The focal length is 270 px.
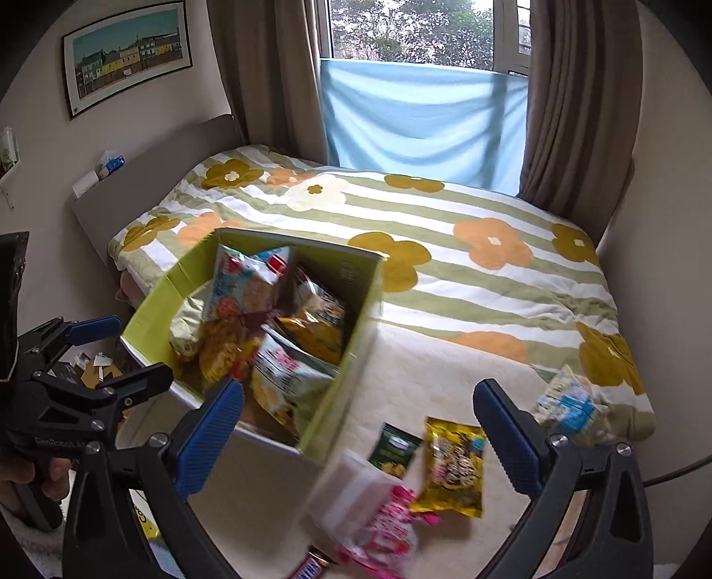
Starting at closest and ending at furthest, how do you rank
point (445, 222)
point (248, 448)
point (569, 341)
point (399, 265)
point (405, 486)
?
point (405, 486), point (248, 448), point (569, 341), point (399, 265), point (445, 222)

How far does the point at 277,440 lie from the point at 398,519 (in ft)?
0.574

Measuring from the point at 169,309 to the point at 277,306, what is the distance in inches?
7.15

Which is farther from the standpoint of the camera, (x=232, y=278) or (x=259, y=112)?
(x=259, y=112)

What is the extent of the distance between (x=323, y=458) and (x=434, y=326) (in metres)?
0.424

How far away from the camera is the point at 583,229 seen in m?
0.948

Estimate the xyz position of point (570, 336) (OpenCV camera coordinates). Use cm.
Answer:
(54.2, 7.9, 53.3)

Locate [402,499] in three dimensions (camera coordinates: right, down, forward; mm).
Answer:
(51, 215, 245)

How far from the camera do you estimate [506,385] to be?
13.55 inches

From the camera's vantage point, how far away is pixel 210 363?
33.7cm

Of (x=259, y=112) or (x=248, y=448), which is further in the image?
(x=259, y=112)

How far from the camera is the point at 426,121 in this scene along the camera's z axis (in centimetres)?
114.3

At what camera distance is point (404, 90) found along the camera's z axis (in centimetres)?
105.4

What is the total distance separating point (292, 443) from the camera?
0.301 metres

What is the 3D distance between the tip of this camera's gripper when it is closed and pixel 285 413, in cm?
19.0

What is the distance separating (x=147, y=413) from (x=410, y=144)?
154.1 cm

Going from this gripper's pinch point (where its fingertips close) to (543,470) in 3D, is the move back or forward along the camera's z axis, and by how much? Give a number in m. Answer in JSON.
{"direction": "back", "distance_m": 0.074}

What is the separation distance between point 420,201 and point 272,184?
69.3 cm

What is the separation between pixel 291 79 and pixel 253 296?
137.5cm

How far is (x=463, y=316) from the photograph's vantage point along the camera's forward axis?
65.0 centimetres

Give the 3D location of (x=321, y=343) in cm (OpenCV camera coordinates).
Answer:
(-4.6, 4.9, 34.9)

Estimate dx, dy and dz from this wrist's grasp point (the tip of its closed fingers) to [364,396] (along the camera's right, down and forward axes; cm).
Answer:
(0.9, 8.6, 22.6)

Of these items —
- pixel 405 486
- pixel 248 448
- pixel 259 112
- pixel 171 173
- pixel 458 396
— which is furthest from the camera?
pixel 259 112

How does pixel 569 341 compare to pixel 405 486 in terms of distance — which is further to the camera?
pixel 569 341

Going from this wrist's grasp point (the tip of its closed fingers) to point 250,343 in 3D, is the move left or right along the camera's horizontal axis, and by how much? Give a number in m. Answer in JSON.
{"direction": "left", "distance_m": 0.142}

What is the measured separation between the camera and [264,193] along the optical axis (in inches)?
44.03

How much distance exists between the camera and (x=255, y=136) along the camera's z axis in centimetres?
134.0
